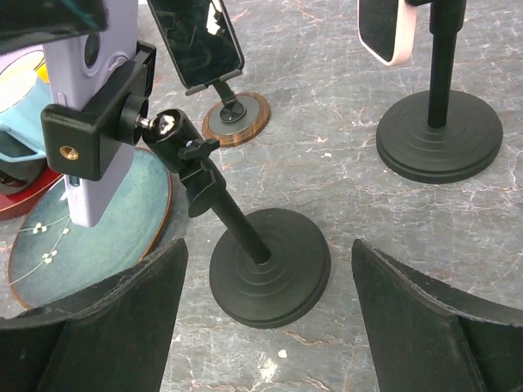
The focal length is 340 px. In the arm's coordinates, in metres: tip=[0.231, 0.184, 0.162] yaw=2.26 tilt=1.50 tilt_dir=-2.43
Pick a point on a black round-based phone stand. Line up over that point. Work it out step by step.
Black round-based phone stand: pixel (270, 294)
Spot straight below the gripper: (328, 334)
Gap right in the picture ≈ -0.044 m
Gap up in the picture ≈ 0.033 m
Picture right, in the arm's axes = (cos(yaw), sin(yaw)) = (cos(2.26), sin(2.26)) = (-0.636, 0.772)
Picture up, in the arm's axes = (-sin(yaw), cos(yaw)) = (-0.772, -0.636)
Move = gap right × picture right + gap up × picture up = -0.044 × (-0.636, 0.772) + 0.033 × (-0.772, -0.636) = (0.003, -0.055) m
New position = tip + move = (0.231, 0.184) + (0.003, -0.055) = (0.234, 0.129) m
Length of the move = √(0.003² + (-0.055)²) = 0.055 m
Lined up already (within 0.02 m)? 0.055 ≥ 0.02, so no
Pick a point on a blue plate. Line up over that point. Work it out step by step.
Blue plate: pixel (57, 258)
Spot straight below the gripper: (328, 334)
Gap right in the picture ≈ -0.301 m
Gap up in the picture ≈ 0.105 m
Picture right, in the arm's axes = (cos(yaw), sin(yaw)) = (cos(2.26), sin(2.26)) = (-0.636, 0.772)
Picture up, in the arm's axes = (-sin(yaw), cos(yaw)) = (-0.772, -0.636)
Move = gap right × picture right + gap up × picture up = -0.301 × (-0.636, 0.772) + 0.105 × (-0.772, -0.636) = (0.110, -0.299) m
New position = tip + move = (0.231, 0.184) + (0.110, -0.299) = (0.341, -0.115) m
Length of the move = √(0.110² + (-0.299)²) = 0.319 m
Lined up already (within 0.02 m)? 0.319 ≥ 0.02, so no
